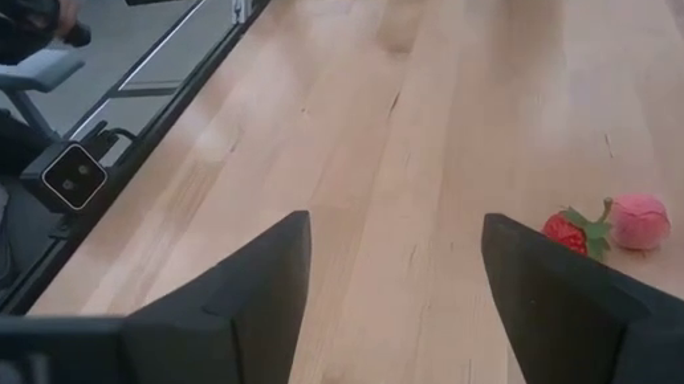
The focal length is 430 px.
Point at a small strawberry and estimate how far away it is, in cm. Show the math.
Position in the image: (578, 233)
Edge pixels: (544, 226), (609, 229)
Span in the image = √((609 - 544)² + (229 - 226)²) = 65 px
Physical span ≈ 3.5 cm
Distance from the camera = focal length · physical span / span in the image = 430 · 3.5 / 65 = 23.2 cm
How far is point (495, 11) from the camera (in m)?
0.475
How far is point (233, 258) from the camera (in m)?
0.079
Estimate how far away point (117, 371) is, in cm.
3.4
